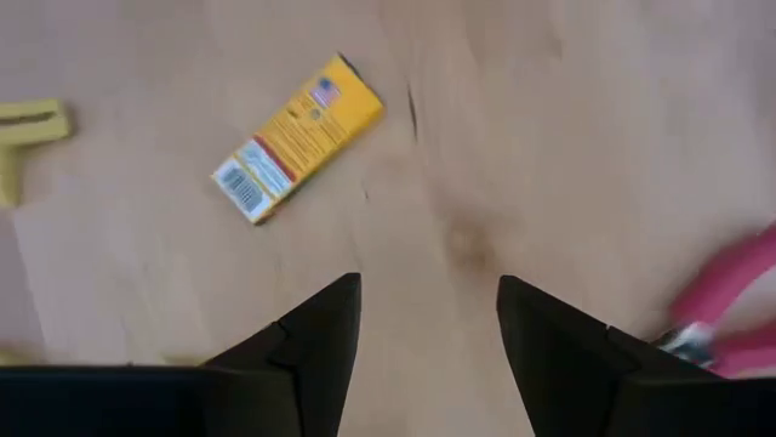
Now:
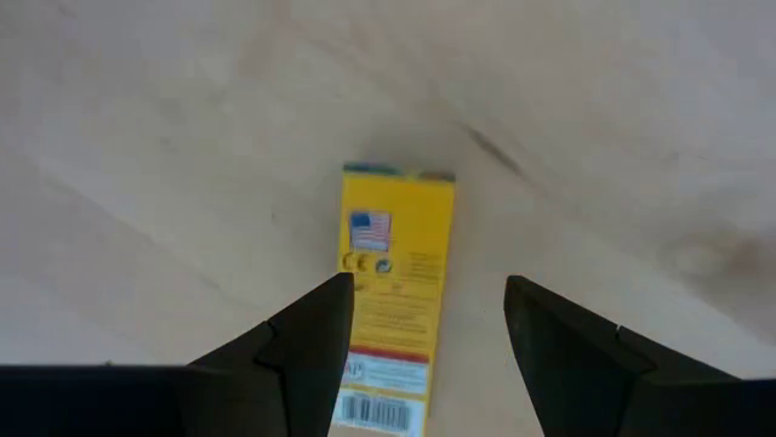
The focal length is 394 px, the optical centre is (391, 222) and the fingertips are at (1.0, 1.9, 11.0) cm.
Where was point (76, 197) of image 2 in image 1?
out of view
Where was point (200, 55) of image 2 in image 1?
out of view
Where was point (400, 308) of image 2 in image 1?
[304, 141]
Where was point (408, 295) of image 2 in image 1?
[313, 138]
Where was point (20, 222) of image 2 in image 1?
out of view
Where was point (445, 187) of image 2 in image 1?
[376, 100]
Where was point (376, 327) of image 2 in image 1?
[284, 141]
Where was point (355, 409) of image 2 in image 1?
[232, 178]
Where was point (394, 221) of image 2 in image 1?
[339, 97]
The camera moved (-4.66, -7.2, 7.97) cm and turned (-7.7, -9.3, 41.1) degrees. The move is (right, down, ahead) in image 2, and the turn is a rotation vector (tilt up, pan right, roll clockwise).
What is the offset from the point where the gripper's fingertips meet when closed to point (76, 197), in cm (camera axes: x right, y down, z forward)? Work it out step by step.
Match in image 1: out of view, so can't triangulate
Depth by eye ≈ 15.8 cm
Right of the camera ≈ -12.8 cm
Down from the camera ≈ -1.0 cm
From the fingertips = (right, down, depth) − fingertips = (-12.8, -1.0, 15.8) − (1.0, 1.9, 11.0) = (-13.8, -2.9, 4.8) cm
Between the fingers? no
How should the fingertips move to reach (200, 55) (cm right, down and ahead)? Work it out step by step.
Match in image 1: out of view, so can't triangulate
Depth by eye ≈ 14.1 cm
Right of the camera = (x − centre x) × depth / focal length = (200 − 391) × 14.1 / 394 = -6.8 cm
Down from the camera = (y − centre y) × depth / focal length = (55 − 222) × 14.1 / 394 = -6.0 cm
From the fingertips = (right, down, depth) − fingertips = (-6.8, -6.0, 14.1) − (1.0, 1.9, 11.0) = (-7.8, -7.9, 3.1) cm
Between the fingers? no
